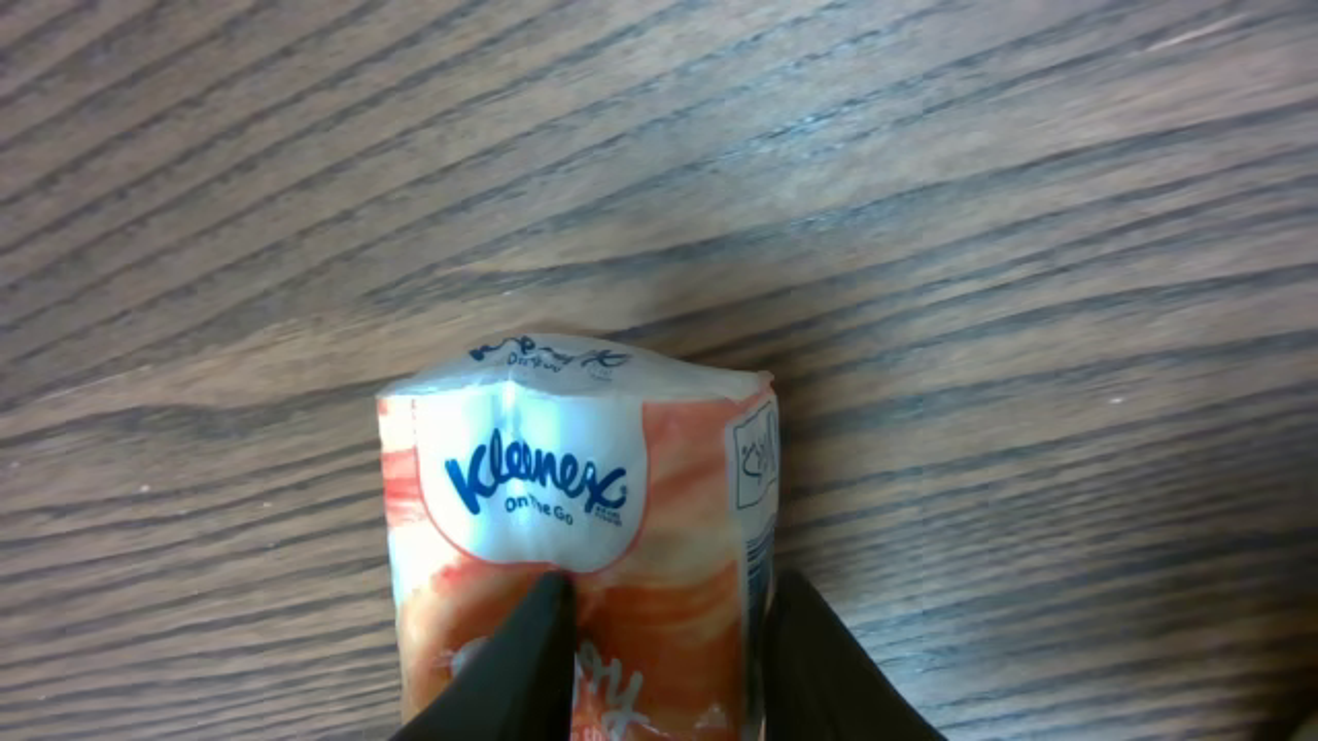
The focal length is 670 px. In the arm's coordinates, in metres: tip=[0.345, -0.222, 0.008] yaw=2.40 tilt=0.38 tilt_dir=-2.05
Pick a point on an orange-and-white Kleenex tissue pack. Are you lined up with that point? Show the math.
Orange-and-white Kleenex tissue pack: at (583, 449)
Spot straight below the gripper: (654, 608)
Error right in the image ≈ -0.007 m
Error up in the image ≈ 0.025 m
Image right, in the arm's axes = (cos(yaw), sin(yaw)) = (cos(2.40), sin(2.40)) = (-0.737, 0.675)
Image up, in the arm's axes = (-sin(yaw), cos(yaw)) = (-0.675, -0.737)
Move = error right * image right + error up * image up = -0.007 * (-0.737, 0.675) + 0.025 * (-0.675, -0.737) = (-0.012, -0.023) m
New position = tip + move = (0.345, -0.222) + (-0.012, -0.023) = (0.333, -0.245) m
Length of the move = sqrt((-0.012)^2 + (-0.023)^2) = 0.026 m
Lined up (within 0.02 m)? 0.026 >= 0.02, so no
